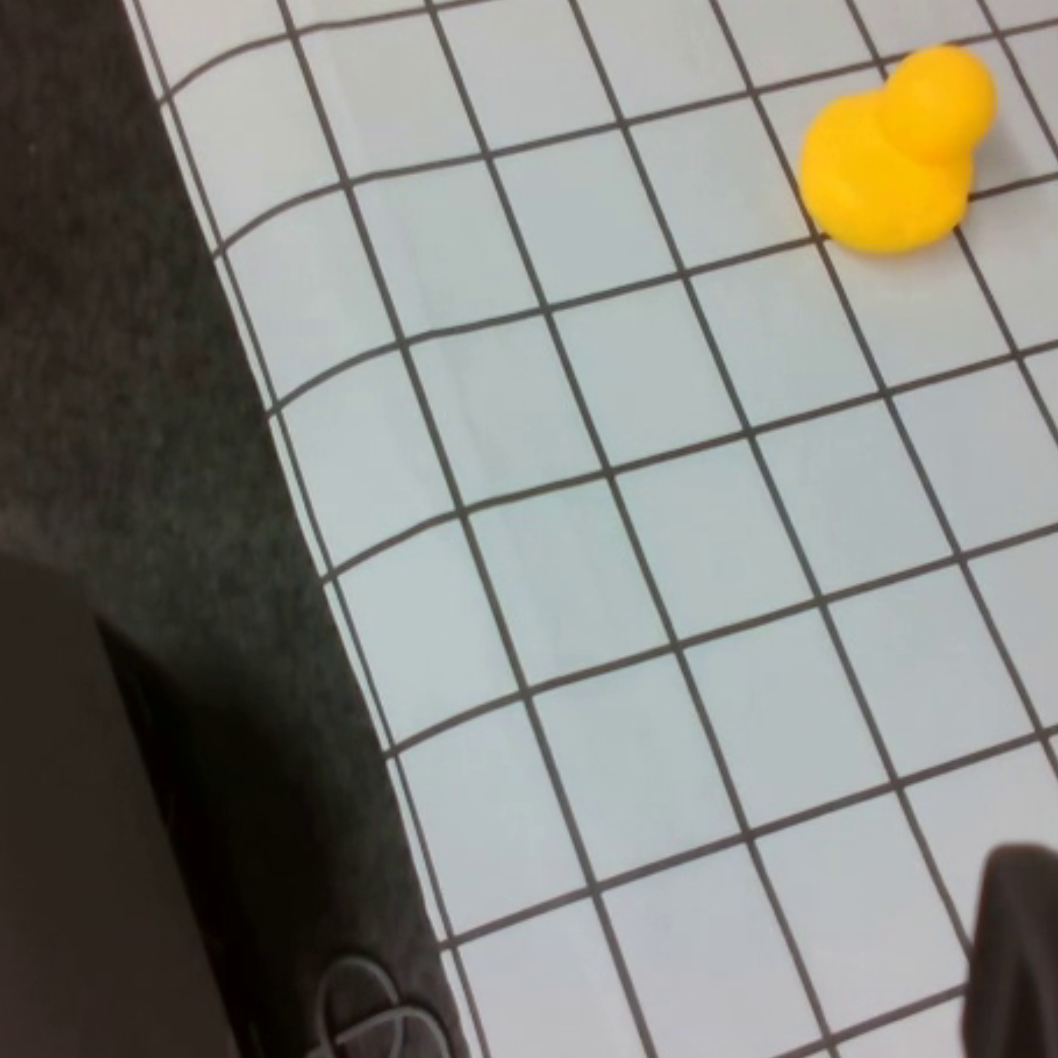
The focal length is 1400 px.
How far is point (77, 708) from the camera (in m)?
1.01
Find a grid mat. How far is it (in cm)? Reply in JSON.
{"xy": [712, 568], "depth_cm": 36.2}
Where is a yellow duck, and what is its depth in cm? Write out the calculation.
Pixel: (901, 152)
Endpoints: (813, 121), (974, 168)
Size in the image = √((974 - 813)² + (168 - 121)²) = 168 px
Physical size ≈ 4.5 cm
Distance = focal length × physical size / size in the image = 1400 × 4.5 / 168 = 37.5 cm
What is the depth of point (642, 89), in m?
0.40
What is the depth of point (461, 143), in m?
0.39
